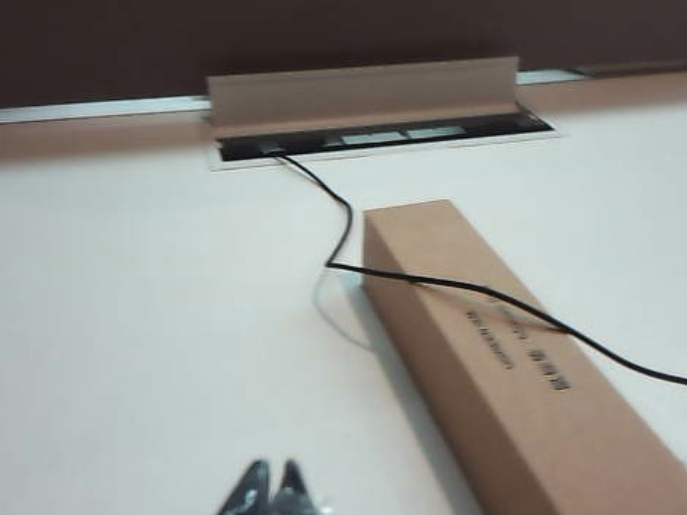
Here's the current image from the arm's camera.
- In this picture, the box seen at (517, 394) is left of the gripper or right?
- right
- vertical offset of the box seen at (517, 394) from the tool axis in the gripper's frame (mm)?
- 148 millimeters down
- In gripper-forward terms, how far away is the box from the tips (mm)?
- 175 millimeters
